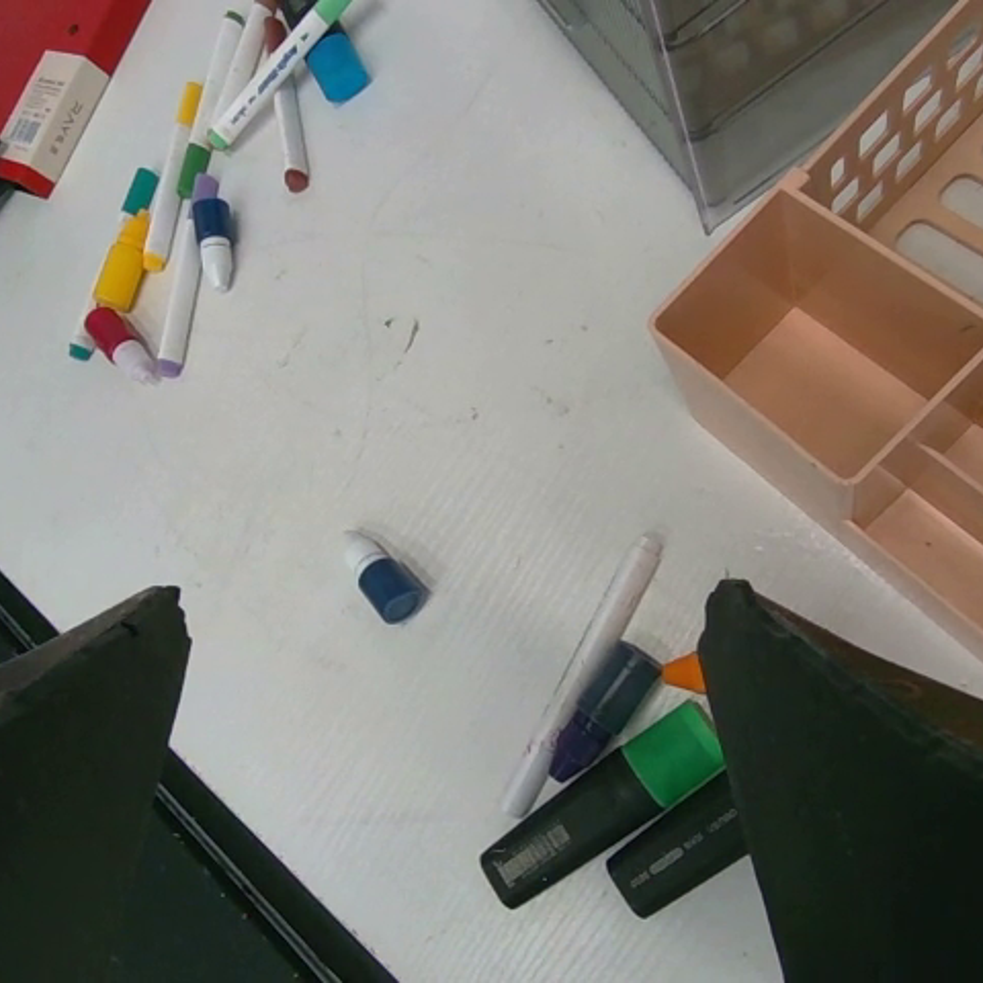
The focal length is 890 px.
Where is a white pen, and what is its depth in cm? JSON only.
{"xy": [631, 578], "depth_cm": 35.6}
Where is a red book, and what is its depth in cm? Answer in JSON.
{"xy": [11, 60], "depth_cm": 59.3}
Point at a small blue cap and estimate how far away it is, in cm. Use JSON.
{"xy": [336, 66], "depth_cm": 47.7}
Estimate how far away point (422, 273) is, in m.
0.438
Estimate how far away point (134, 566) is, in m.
0.466
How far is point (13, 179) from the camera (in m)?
0.566
